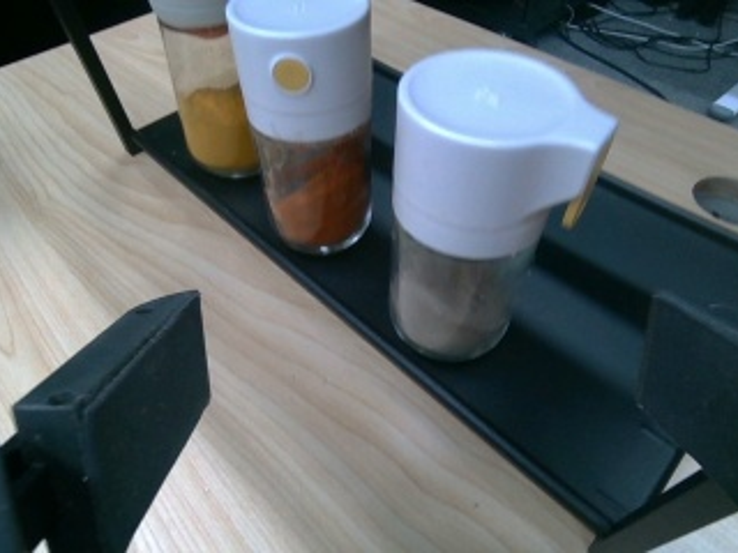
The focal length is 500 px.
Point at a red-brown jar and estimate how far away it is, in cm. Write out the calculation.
Pixel: (310, 139)
Endpoints: (252, 126), (367, 126)
Apparent size = 367 - 252 = 115 px
True size ~ 5.2 cm
Distance = focal length * true size / apparent size = 500 * 5.2 / 115 = 22.6 cm
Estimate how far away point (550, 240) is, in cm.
29.7
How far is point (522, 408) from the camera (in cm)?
23.2
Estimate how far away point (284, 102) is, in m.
0.208
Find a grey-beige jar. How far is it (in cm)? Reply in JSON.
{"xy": [467, 217], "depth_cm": 16.5}
